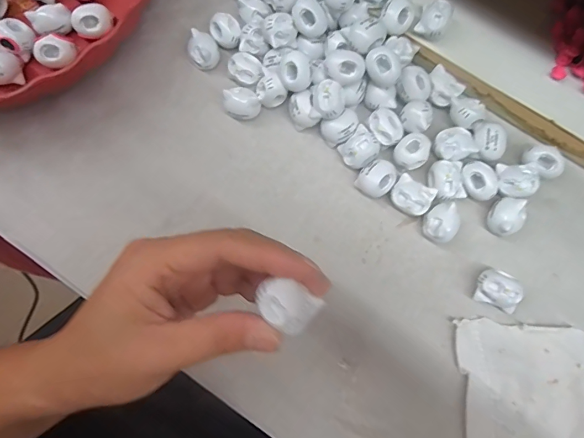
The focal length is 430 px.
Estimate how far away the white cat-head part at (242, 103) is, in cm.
29.0
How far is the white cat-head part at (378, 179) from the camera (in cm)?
28.1
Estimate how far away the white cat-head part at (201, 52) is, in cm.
30.0
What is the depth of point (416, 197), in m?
0.268
